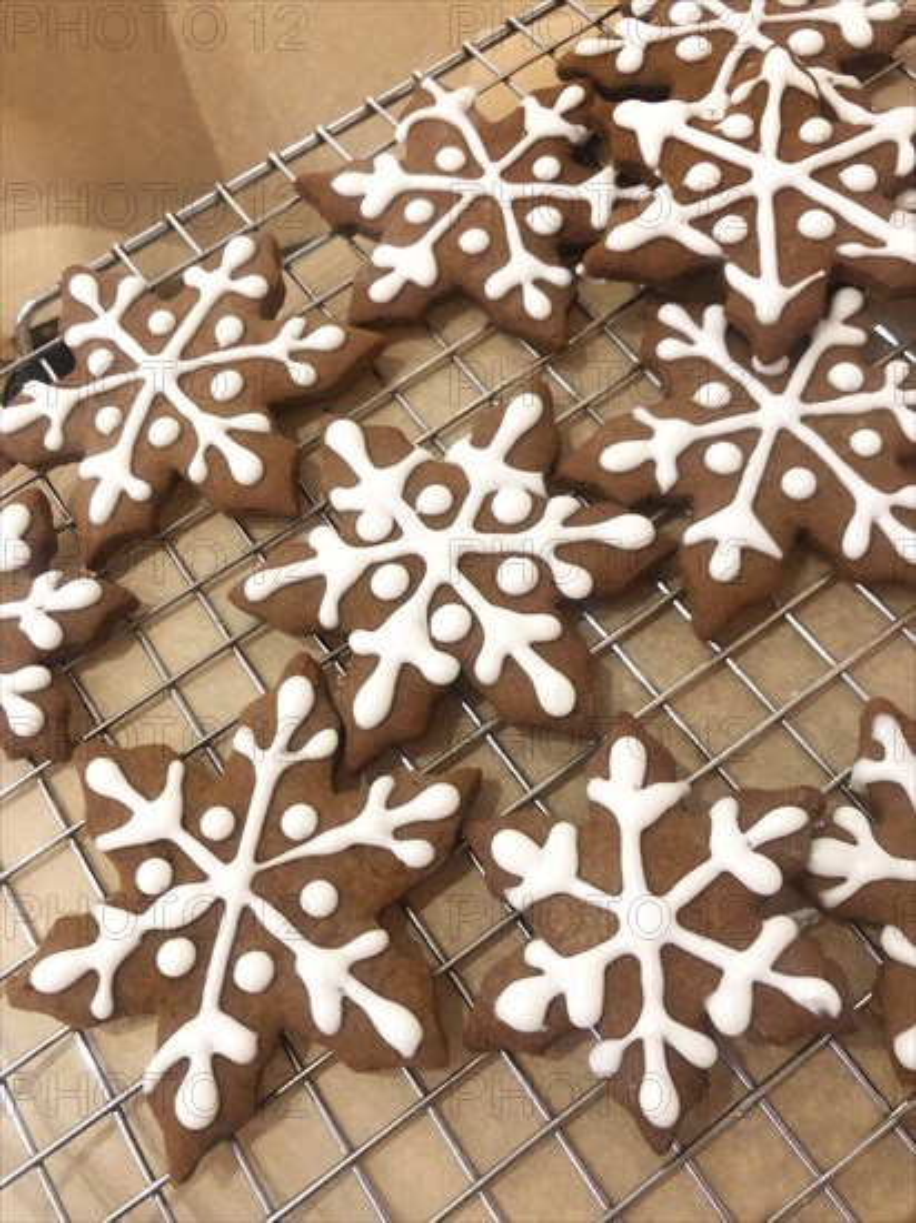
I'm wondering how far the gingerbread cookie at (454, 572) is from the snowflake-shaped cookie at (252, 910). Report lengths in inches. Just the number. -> 3.0
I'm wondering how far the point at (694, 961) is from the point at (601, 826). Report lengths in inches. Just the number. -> 1.2
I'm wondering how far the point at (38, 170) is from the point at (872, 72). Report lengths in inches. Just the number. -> 8.0
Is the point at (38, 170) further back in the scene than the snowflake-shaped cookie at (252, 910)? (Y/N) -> Y
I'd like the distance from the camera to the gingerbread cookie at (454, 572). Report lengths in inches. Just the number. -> 14.6
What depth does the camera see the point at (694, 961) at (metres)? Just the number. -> 0.336
